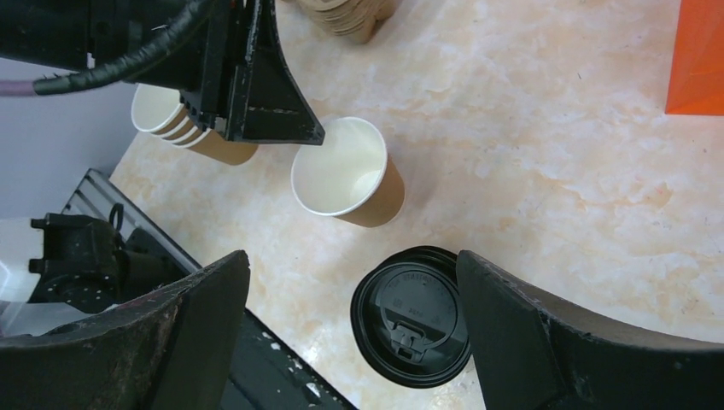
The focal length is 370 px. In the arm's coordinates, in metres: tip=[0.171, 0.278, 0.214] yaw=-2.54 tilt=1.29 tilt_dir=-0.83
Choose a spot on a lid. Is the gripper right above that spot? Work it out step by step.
Lid: pixel (408, 324)
Spot straight below the gripper: (437, 303)
Offset right in the picture ≈ -0.024 m
Offset up in the picture ≈ -0.014 m
Picture right, in the arm's axes = (cos(yaw), sin(yaw)) = (cos(-2.54), sin(-2.54)) = (-0.824, -0.566)
Picture up, in the arm's axes = (-sin(yaw), cos(yaw)) = (0.566, -0.824)
Move = offset right * picture right + offset up * picture up = -0.024 * (-0.824, -0.566) + (-0.014) * (0.566, -0.824) = (0.012, 0.025) m
Target = tip + move = (0.171, 0.278) + (0.012, 0.025) = (0.183, 0.303) m
Distance to move = sqrt(0.012^2 + 0.025^2) = 0.028 m
Lined up (within 0.02 m)? 0.028 >= 0.02, so no
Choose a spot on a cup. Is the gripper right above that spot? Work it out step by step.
Cup: pixel (347, 185)
Spot straight below the gripper: (437, 303)
Offset right in the picture ≈ -0.096 m
Offset up in the picture ≈ 0.131 m
Picture right, in the arm's axes = (cos(yaw), sin(yaw)) = (cos(-2.54), sin(-2.54)) = (-0.824, -0.566)
Picture up, in the arm's axes = (-sin(yaw), cos(yaw)) = (0.566, -0.824)
Move = offset right * picture right + offset up * picture up = -0.096 * (-0.824, -0.566) + 0.131 * (0.566, -0.824) = (0.153, -0.054) m
Target = tip + move = (0.171, 0.278) + (0.153, -0.054) = (0.324, 0.224) m
Distance to move = sqrt(0.153^2 + (-0.054)^2) = 0.162 m
Lined up (within 0.02 m)? 0.162 >= 0.02, so no
